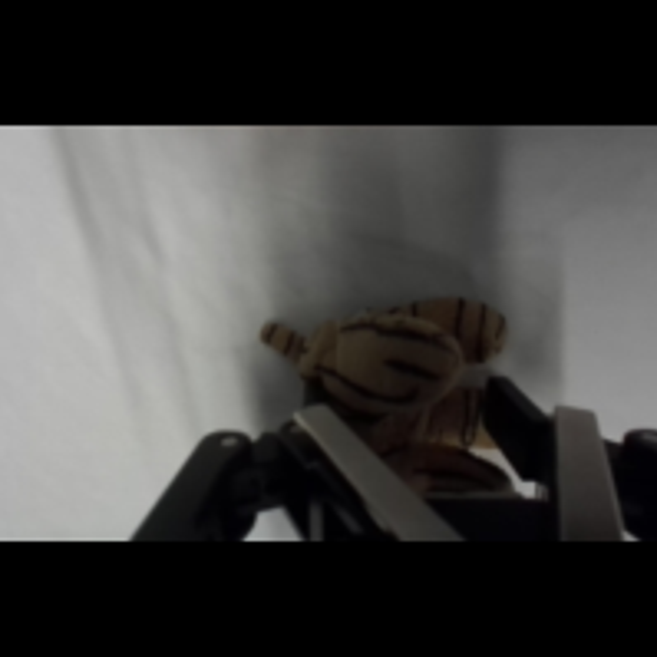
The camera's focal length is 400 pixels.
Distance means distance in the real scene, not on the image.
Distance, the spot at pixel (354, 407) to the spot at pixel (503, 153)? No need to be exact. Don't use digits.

twelve centimetres

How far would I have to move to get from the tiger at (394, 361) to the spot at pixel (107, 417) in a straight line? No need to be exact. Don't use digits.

sixteen centimetres

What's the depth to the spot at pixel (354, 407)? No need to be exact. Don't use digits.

thirteen centimetres

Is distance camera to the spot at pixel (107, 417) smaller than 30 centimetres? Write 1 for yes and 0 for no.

1

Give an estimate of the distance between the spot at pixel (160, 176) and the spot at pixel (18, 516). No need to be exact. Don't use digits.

twenty centimetres

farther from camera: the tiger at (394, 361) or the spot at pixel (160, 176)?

the spot at pixel (160, 176)

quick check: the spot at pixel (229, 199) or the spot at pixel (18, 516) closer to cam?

the spot at pixel (229, 199)

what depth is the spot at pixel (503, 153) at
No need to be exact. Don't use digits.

seventeen centimetres

